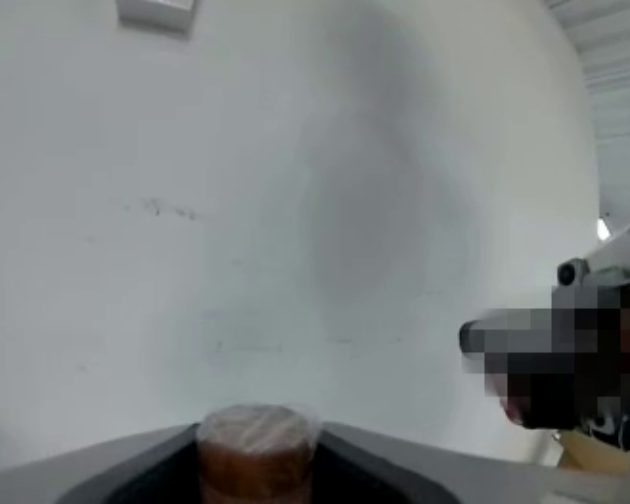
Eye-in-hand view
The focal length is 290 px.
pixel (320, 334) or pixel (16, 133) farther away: Pixel (320, 334)
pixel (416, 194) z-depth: 475 millimeters
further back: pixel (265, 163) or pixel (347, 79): Pixel (347, 79)
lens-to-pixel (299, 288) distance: 368 millimeters
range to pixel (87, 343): 237 millimeters
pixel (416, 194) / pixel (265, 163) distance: 261 millimeters
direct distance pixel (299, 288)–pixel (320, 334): 74 millimeters
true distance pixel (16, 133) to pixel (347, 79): 426 millimeters
